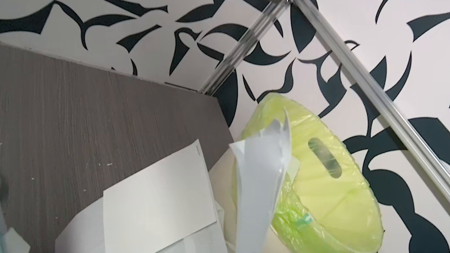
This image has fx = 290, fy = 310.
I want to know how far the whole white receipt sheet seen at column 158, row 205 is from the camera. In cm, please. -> It's 30.3 centimetres away.
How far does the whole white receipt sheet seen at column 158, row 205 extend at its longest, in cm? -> Roughly 12.8 centimetres at its longest.
